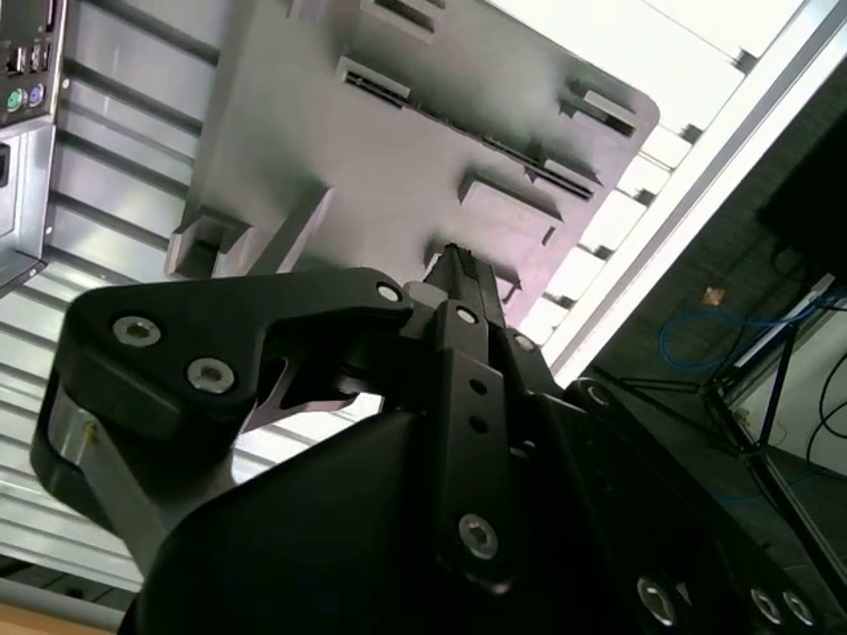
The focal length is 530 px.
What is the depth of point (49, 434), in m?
0.082
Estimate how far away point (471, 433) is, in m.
0.084
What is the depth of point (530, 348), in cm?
13.1
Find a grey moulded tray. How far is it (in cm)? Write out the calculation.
Location: (380, 131)
Opposite edges: (207, 120), (619, 179)
Apparent size = sqrt((619 - 207)^2 + (179 - 120)^2) = 416 px
Real size: about 22.6 cm
Depth = focal length * real size / apparent size = 530 * 22.6 / 416 = 28.8 cm
